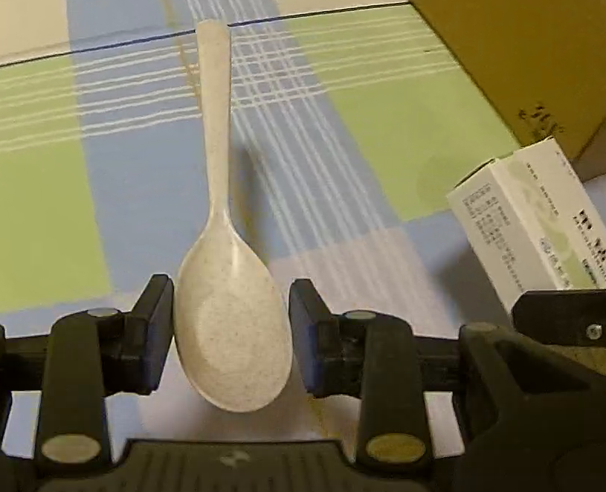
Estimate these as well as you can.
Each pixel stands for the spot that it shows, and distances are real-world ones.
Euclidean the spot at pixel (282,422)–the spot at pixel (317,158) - 14.3 cm
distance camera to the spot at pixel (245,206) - 27.8 cm
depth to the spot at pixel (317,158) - 29.9 cm
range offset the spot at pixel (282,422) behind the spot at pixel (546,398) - 14.8 cm
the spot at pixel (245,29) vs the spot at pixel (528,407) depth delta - 27.3 cm
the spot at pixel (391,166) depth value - 30.4 cm
